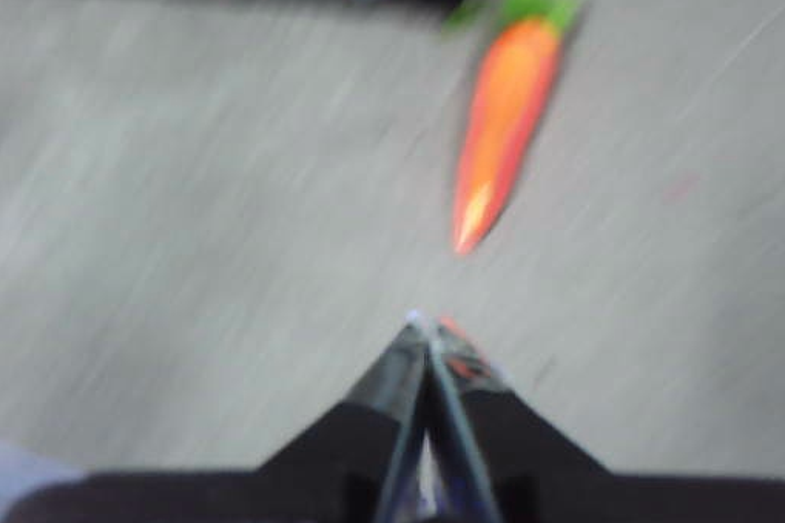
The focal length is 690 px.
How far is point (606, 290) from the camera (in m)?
0.376
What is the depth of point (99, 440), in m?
0.385
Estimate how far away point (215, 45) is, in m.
0.511
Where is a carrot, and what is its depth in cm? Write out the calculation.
Position in the image: (520, 62)
Endpoints: (472, 106), (533, 127)
Size in the image = sqrt((533 - 472)^2 + (127 - 106)^2) = 65 px
Actual size: about 3.9 cm
Depth = focal length * actual size / size in the image = 690 * 3.9 / 65 = 41.4 cm
